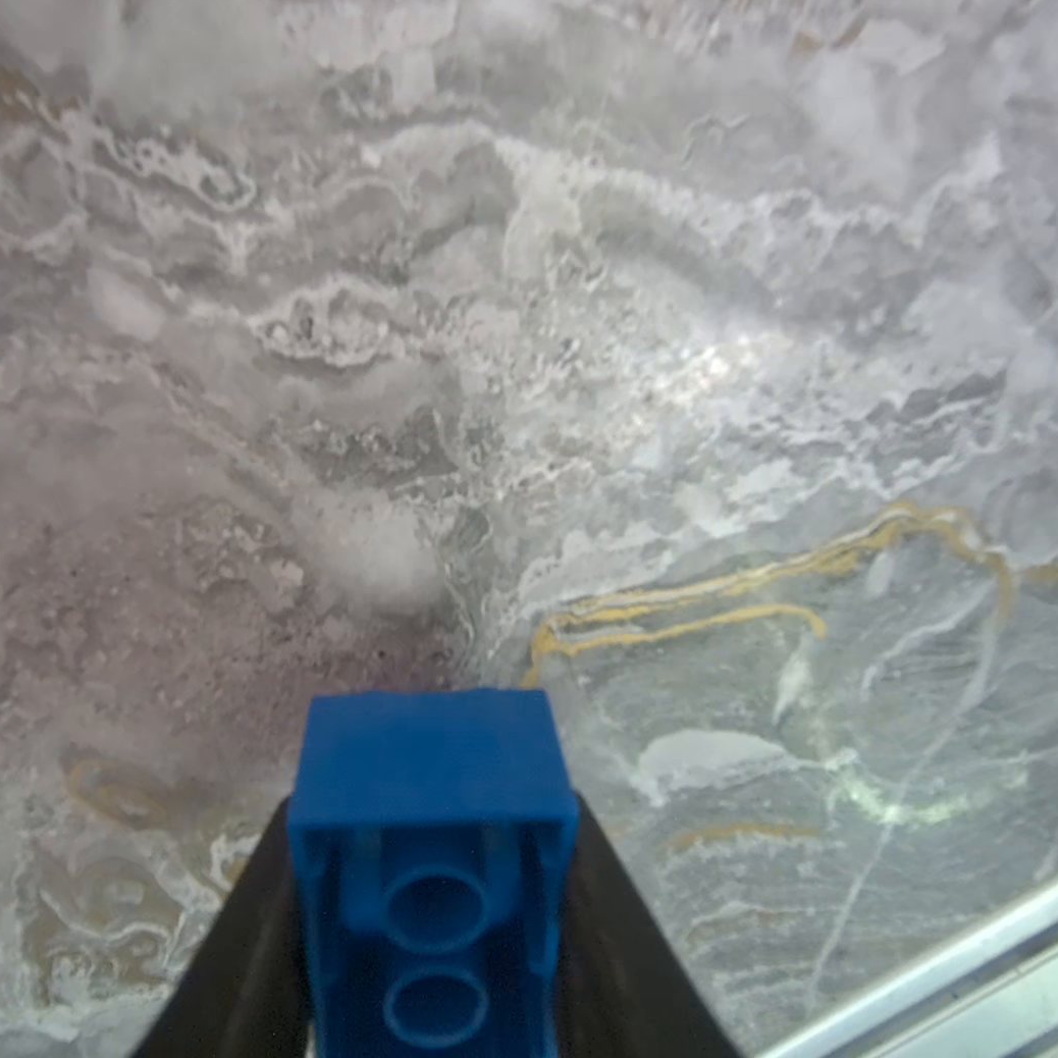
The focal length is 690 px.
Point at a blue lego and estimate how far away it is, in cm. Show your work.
Pixel: (434, 809)
Endpoints: (295, 874), (566, 874)
Size in the image = 566 - 295 = 271 px
Physical size ≈ 3.1 cm
Depth = focal length × physical size / size in the image = 690 × 3.1 / 271 = 7.9 cm
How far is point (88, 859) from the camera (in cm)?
11.3
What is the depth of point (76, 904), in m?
0.115
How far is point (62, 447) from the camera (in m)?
0.095
